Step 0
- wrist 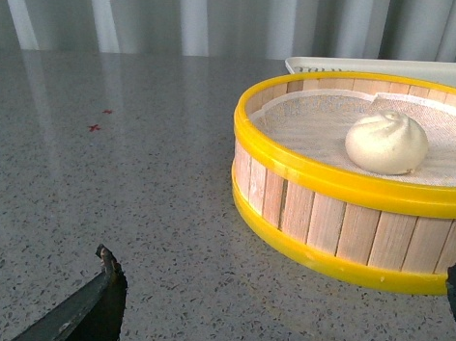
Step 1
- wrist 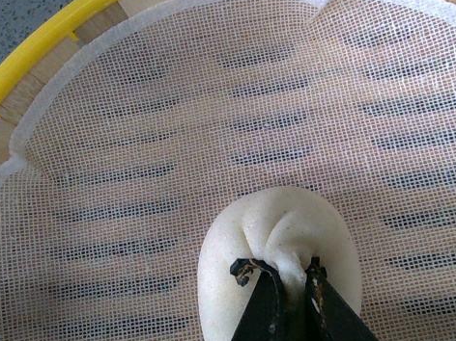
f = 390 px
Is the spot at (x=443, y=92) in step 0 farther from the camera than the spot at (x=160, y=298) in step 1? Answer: Yes
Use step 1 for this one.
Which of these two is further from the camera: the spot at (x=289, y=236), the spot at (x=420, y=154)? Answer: The spot at (x=420, y=154)
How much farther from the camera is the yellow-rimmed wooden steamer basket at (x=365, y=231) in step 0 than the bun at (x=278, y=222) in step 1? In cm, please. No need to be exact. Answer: 10 cm
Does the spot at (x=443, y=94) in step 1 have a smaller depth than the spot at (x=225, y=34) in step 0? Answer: Yes
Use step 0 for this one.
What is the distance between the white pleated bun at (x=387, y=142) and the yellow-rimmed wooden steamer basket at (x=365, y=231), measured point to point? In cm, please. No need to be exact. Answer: Approximately 9 cm
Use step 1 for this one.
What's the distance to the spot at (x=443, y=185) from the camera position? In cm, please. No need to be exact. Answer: Approximately 13 cm
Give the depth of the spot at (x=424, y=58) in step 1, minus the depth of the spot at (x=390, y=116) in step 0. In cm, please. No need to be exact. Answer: -14 cm
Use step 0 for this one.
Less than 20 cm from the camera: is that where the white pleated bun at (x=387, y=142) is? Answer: No
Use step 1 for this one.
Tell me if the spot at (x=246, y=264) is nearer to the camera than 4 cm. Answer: No
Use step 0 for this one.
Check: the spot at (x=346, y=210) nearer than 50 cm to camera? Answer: Yes
